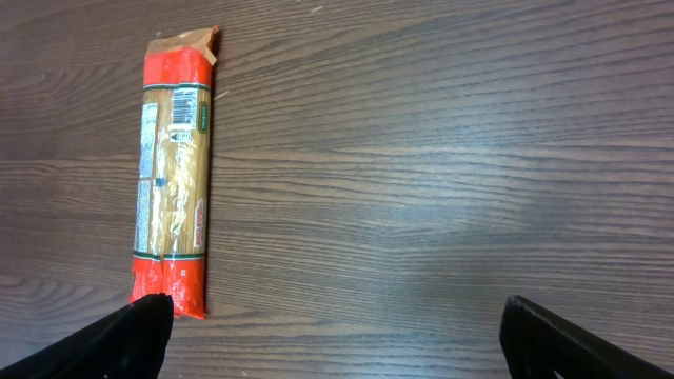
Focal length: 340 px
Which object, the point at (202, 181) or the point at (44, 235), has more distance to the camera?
point at (44, 235)
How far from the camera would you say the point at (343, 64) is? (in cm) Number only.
33.9
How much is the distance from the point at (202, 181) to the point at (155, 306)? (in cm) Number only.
29.2
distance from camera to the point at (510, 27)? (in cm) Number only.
29.4
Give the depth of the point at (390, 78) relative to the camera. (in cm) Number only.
32.3
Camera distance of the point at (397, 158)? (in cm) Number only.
31.6
